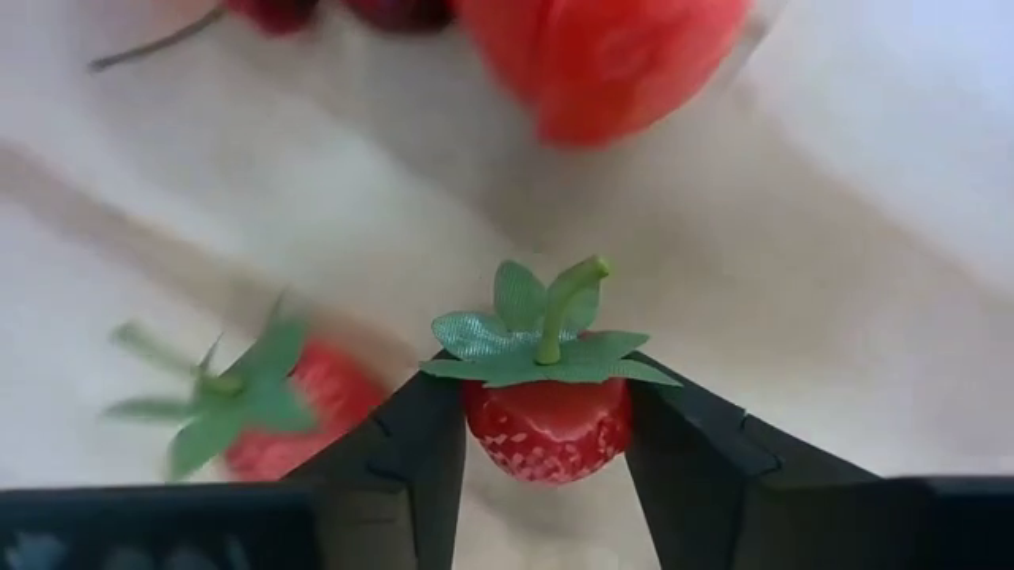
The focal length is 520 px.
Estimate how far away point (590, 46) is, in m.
0.065
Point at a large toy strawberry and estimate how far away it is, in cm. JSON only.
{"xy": [547, 371], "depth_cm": 8.8}
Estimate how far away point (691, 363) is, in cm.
11.3
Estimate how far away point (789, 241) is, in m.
0.103
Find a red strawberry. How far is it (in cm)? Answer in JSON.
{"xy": [550, 426], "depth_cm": 8.4}
